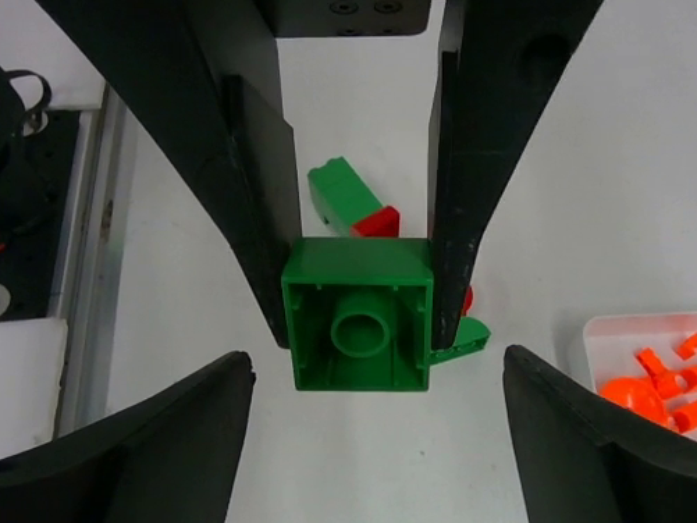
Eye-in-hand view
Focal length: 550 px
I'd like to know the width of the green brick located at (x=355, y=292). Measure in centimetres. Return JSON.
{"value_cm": 3.3}

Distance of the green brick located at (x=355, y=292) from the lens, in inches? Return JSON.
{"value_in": 5.1}

